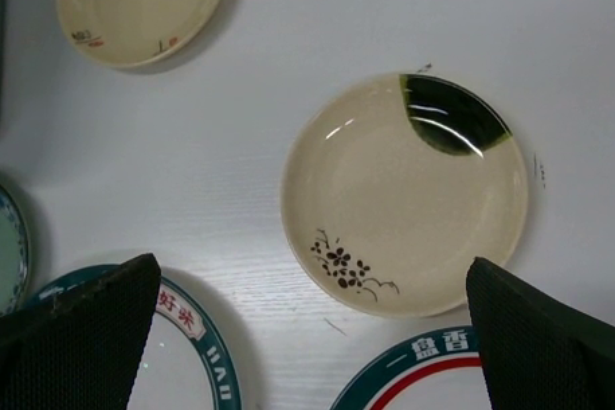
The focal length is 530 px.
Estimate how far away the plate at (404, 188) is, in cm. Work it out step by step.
Actual size: about 14.9 cm
Edges: (317, 282), (490, 108)
Apparent size = sqrt((490 - 317)^2 + (282 - 108)^2) = 245 px
Depth = focal length * actual size / apparent size = 530 * 14.9 / 245 = 32.2 cm
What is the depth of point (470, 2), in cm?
34.8
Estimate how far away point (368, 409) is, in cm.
30.9
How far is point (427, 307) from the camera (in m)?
0.313
